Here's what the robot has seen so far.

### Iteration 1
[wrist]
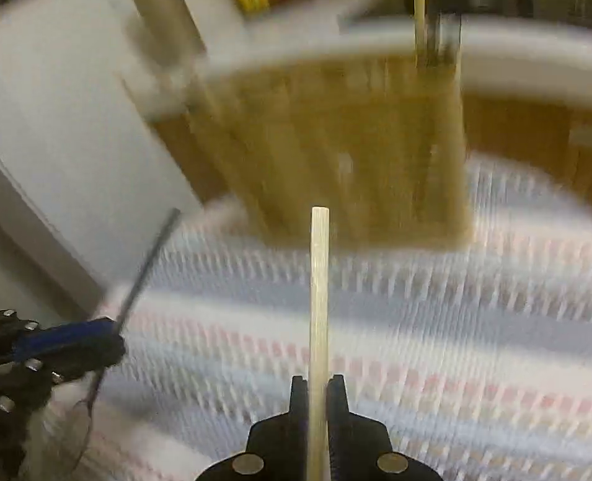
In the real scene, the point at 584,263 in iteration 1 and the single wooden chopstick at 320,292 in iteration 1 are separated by 23 cm, point to point.

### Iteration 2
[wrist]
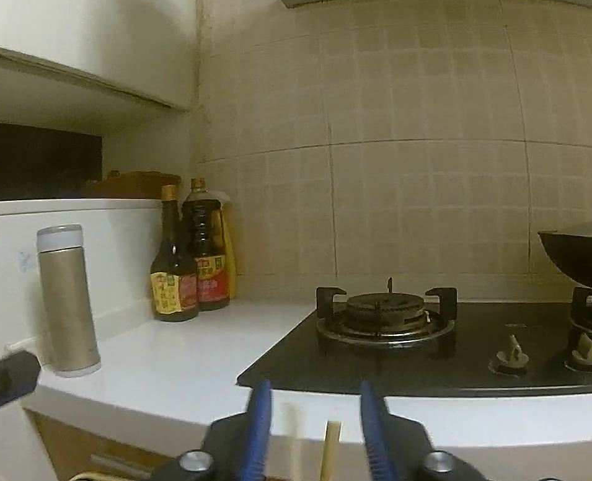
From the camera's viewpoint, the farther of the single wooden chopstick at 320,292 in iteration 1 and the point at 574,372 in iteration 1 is the point at 574,372 in iteration 1.
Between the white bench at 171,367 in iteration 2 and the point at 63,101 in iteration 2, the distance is 64 cm.
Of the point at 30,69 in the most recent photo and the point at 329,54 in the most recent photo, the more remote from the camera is the point at 329,54 in the most recent photo.
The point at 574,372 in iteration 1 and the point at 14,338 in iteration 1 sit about 34 cm from each other.
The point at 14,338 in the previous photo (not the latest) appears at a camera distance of 17 cm.
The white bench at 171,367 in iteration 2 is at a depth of 46 cm.
